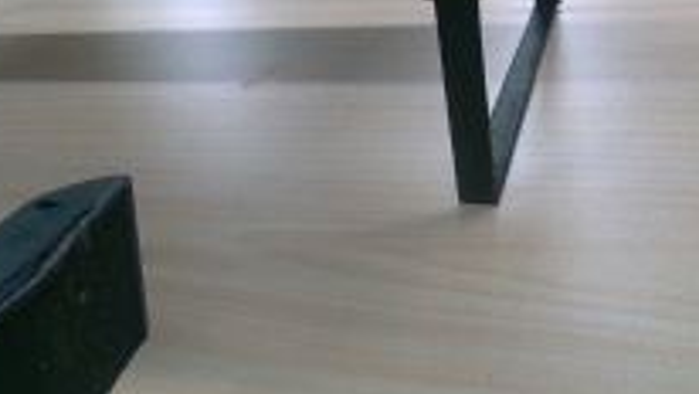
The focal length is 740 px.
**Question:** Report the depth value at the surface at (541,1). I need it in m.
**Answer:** roughly 0.448 m

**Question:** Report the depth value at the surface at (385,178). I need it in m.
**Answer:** roughly 0.302 m

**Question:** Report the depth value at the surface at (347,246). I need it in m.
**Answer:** roughly 0.266 m

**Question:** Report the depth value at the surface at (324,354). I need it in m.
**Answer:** roughly 0.221 m

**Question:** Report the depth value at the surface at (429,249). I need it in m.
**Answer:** roughly 0.258 m

